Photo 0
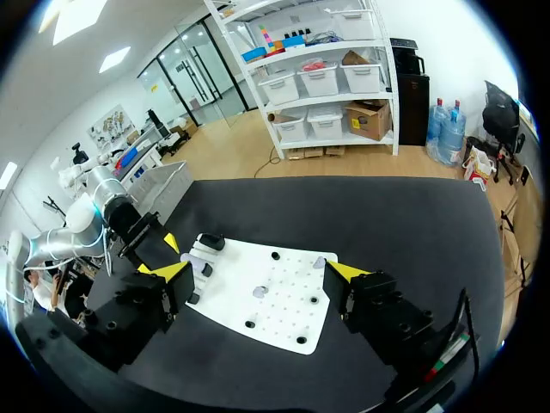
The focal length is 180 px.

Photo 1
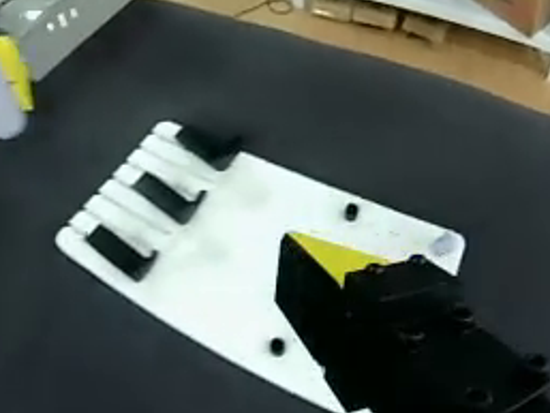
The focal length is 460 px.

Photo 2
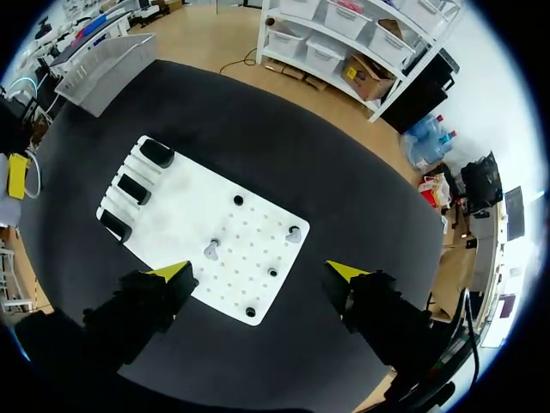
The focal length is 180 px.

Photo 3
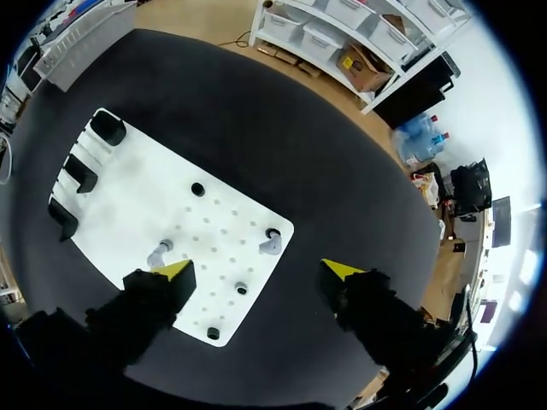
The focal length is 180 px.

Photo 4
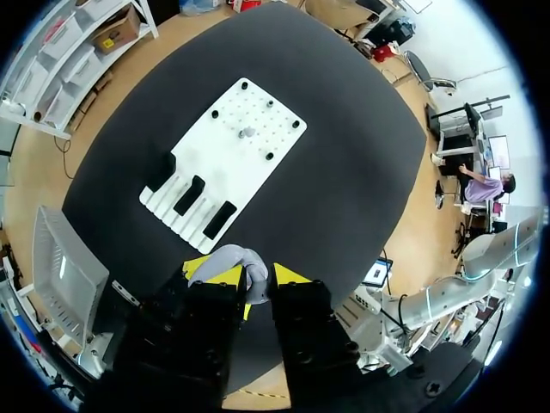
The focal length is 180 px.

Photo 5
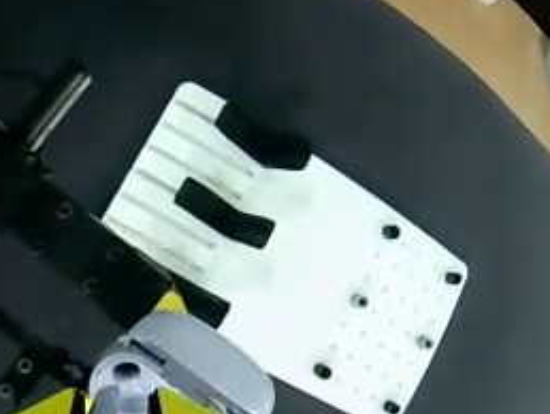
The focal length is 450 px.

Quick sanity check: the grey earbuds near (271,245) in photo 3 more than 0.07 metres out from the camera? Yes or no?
yes
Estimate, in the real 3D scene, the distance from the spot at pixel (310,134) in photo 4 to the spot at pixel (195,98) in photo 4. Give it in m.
Straight line: 0.23 metres.
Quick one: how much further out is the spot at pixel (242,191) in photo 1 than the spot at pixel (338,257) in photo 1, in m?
By about 0.27 metres.
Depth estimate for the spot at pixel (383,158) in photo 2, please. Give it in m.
Its depth is about 1.21 metres.
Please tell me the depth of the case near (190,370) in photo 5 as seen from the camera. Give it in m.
It's 0.12 metres away.
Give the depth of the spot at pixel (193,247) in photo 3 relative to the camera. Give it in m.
0.15 metres.
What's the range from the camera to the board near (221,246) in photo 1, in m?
The camera is 0.35 metres from the board near (221,246) in photo 1.
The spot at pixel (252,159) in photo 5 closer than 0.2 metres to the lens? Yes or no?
no
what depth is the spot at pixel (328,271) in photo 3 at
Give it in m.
Its depth is about 0.09 metres.
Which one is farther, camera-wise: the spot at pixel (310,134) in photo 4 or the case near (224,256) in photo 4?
The spot at pixel (310,134) in photo 4 is more distant.
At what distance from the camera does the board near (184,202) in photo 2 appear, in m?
It's about 0.22 metres away.
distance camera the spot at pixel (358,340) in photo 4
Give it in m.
It's 0.38 metres away.
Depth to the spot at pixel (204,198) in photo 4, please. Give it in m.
0.28 metres or so.
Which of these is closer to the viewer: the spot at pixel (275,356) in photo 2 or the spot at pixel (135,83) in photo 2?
That would be the spot at pixel (275,356) in photo 2.
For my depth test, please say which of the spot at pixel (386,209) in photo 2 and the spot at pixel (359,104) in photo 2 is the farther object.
The spot at pixel (359,104) in photo 2 lies farther out.
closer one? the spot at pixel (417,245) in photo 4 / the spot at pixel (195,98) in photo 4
Going with the spot at pixel (195,98) in photo 4.
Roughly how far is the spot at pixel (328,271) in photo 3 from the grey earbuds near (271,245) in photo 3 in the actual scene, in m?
Approximately 0.05 metres.
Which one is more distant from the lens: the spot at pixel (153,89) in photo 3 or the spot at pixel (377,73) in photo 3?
The spot at pixel (377,73) in photo 3 is the more distant one.
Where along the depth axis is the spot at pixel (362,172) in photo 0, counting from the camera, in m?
It's about 1.31 metres away.
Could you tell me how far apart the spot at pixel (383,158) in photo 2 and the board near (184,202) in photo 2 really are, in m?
Just about 1.49 metres.
